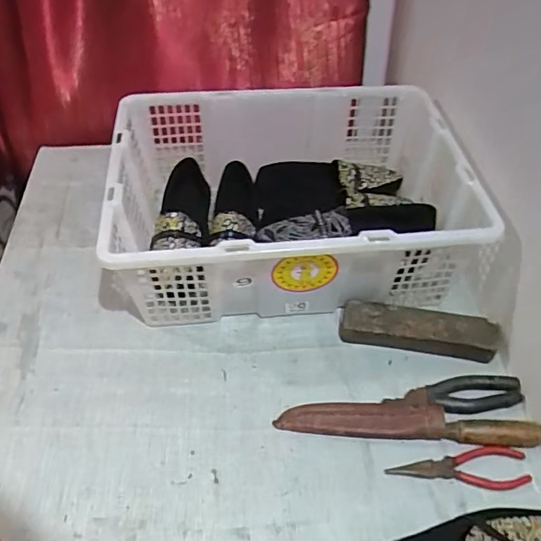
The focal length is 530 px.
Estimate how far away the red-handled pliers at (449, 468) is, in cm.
58.9
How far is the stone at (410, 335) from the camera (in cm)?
69.7
